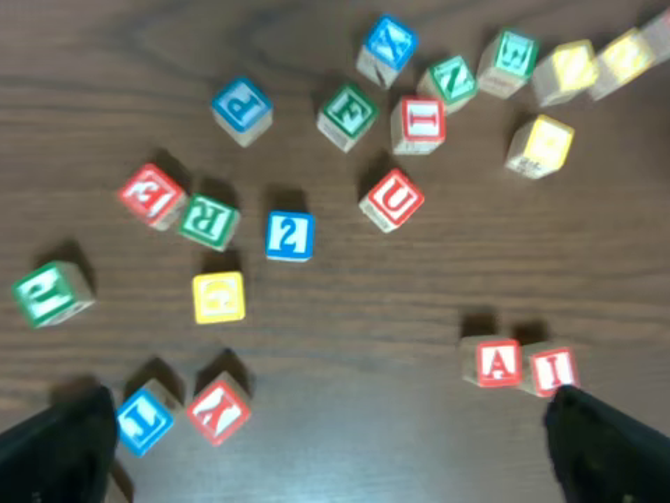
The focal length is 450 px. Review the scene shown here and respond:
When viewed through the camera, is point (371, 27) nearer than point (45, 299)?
No

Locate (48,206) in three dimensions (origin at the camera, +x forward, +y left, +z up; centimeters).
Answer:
(30.5, 19.7, 3.1)

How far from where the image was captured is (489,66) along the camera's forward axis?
1.093 ft

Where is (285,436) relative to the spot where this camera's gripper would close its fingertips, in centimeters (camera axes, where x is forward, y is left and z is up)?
(22.0, 3.2, -9.5)

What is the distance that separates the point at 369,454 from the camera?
0.32m

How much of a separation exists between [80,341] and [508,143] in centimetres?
34.5

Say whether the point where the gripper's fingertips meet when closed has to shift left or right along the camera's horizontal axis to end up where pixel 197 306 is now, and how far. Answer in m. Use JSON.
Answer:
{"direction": "left", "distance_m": 0.084}

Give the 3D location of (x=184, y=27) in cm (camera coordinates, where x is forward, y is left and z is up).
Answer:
(32.9, 11.0, 16.4)

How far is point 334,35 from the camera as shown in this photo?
0.34m

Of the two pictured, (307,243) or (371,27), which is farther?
(371,27)

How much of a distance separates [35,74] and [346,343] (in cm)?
28.9

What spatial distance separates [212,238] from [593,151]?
0.31 m

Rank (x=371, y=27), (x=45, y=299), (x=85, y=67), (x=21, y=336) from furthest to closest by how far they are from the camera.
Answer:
(x=371, y=27) > (x=85, y=67) > (x=21, y=336) > (x=45, y=299)

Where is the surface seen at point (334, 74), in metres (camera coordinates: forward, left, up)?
(0.342, 0.001, 0.133)

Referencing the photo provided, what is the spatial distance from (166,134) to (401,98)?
0.18 metres

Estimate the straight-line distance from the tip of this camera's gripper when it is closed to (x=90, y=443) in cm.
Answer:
4.6

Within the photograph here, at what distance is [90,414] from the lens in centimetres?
8.6

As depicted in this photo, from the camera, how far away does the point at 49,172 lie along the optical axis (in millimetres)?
307

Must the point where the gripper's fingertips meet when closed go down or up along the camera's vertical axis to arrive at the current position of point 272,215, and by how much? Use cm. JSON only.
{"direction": "up", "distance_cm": 5.7}

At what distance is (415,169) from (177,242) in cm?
18.1

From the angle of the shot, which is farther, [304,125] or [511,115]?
[511,115]

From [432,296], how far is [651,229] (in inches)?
7.61

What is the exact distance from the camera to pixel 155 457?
30.2cm

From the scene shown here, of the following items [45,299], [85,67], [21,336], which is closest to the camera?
[45,299]

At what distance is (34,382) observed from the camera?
29.5 centimetres

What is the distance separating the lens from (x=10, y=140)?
12.02 inches

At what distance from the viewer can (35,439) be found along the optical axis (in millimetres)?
72
